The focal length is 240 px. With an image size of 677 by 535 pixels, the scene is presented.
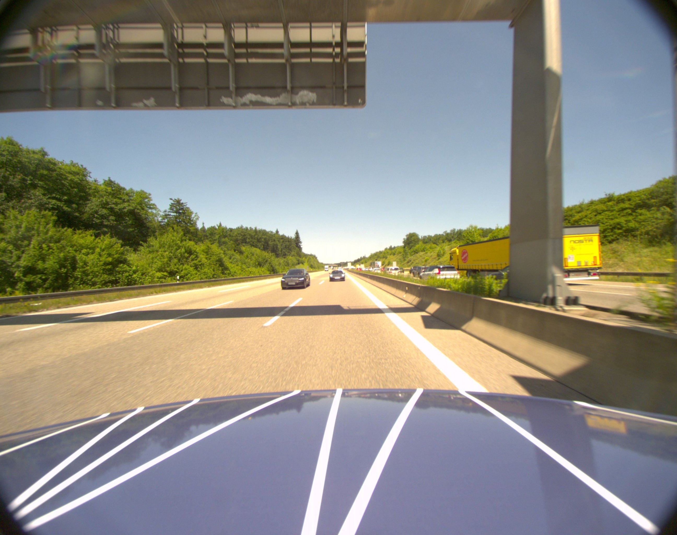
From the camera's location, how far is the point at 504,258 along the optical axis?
2094 centimetres

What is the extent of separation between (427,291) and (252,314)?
21.3 feet

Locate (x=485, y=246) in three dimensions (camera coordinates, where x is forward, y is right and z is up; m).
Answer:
(23.60, 14.51, 2.30)

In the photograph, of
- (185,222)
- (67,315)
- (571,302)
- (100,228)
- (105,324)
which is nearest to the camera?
(571,302)

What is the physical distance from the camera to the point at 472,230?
57.5 metres

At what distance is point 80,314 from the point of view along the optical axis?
10.7 metres

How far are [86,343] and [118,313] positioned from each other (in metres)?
5.59

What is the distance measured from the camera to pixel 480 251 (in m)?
24.5

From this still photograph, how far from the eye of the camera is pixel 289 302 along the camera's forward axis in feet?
38.8

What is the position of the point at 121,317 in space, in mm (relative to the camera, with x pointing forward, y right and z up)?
(9287, -8533, -1862)

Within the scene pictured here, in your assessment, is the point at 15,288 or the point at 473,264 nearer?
the point at 15,288

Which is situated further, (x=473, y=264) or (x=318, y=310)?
(x=473, y=264)

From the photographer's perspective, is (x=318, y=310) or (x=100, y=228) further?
(x=100, y=228)

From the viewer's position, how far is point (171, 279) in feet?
84.1

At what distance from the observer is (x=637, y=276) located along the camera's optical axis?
12.0ft

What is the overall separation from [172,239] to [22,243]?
13.2m

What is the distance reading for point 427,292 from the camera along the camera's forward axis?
7890 mm

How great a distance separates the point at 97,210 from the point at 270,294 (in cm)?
4399

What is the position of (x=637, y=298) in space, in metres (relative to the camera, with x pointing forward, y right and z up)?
(3.38, 4.23, -0.41)

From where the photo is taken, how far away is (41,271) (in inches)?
582

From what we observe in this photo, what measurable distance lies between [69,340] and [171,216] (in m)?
83.6

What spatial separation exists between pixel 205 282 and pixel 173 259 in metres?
5.98

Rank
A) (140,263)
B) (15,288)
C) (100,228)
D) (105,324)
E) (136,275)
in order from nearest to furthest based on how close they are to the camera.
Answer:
(105,324) → (15,288) → (136,275) → (140,263) → (100,228)
